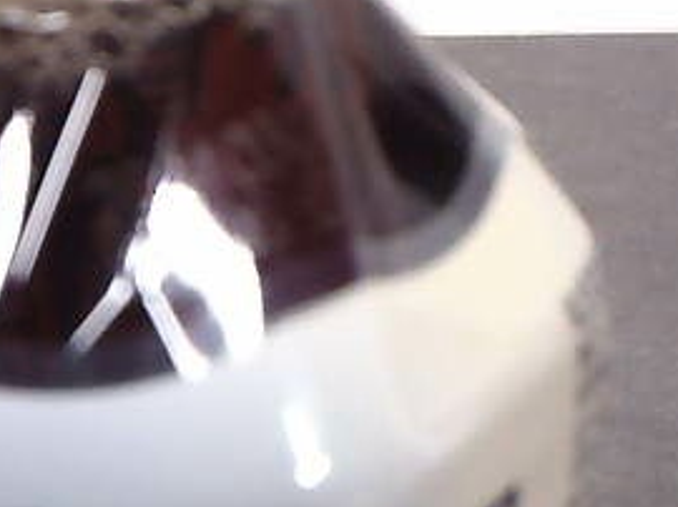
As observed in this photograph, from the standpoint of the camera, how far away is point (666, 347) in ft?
1.256

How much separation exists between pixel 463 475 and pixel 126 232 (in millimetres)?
20

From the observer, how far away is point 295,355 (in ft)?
0.168

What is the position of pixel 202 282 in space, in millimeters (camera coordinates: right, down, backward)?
(-6, 1, -51)

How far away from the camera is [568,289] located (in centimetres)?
39.9

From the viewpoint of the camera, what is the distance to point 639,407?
0.356 m

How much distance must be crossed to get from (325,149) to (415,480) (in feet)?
0.056

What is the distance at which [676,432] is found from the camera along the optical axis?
345mm

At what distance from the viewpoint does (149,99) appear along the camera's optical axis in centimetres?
5.5

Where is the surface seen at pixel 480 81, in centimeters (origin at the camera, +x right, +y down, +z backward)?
(6.9, -8.4, -58.6)

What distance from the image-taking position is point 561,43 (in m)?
0.627

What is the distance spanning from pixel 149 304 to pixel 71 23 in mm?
16

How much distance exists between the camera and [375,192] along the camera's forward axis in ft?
0.195

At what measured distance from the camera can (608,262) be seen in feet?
1.411

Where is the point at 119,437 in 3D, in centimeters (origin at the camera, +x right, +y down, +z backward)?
(-0.9, 0.8, -4.8)

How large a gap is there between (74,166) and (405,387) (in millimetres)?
19
